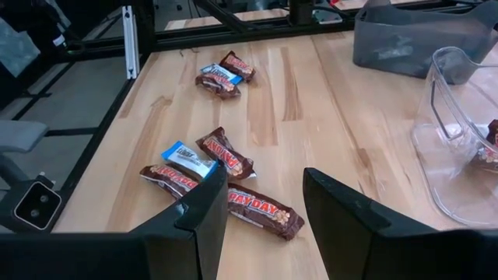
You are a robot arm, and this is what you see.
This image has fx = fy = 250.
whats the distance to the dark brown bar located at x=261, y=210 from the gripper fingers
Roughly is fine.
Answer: 16 cm
